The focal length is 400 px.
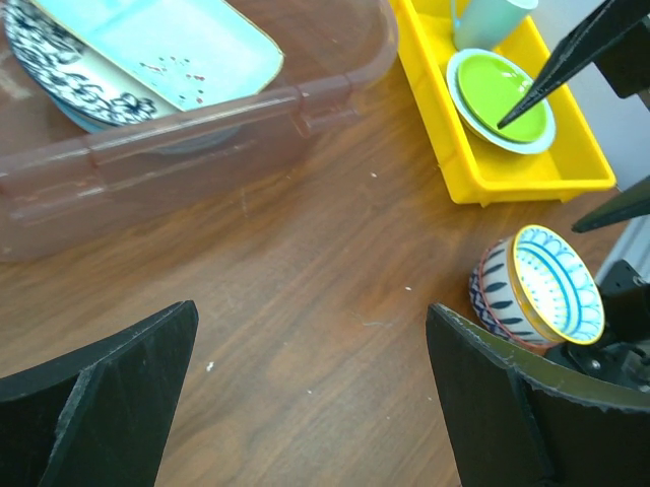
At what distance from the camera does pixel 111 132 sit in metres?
0.210

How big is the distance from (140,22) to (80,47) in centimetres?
5.8

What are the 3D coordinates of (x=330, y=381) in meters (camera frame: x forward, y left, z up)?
(0.357, 0.001, -0.122)

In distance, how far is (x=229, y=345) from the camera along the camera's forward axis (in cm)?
34.0

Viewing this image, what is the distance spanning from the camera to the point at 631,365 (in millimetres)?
467

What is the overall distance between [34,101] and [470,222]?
0.479 metres

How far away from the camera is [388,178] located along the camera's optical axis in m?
0.475

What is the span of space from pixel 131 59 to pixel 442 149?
35.2 centimetres

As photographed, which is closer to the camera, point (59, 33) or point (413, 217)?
point (59, 33)

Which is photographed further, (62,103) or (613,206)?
(62,103)

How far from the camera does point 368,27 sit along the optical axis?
13.60 inches

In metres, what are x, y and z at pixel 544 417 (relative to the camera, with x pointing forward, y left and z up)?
(0.068, -0.037, -0.030)

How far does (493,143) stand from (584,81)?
23.6cm

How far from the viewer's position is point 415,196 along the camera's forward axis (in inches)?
18.83

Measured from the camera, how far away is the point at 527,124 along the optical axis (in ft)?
1.782

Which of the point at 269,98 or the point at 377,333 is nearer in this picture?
the point at 269,98

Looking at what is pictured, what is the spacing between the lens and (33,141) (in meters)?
0.349

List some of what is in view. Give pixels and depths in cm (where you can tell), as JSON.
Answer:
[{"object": "patterned bowl", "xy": [538, 295]}, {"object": "bin", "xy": [204, 151], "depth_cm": 27.2}]
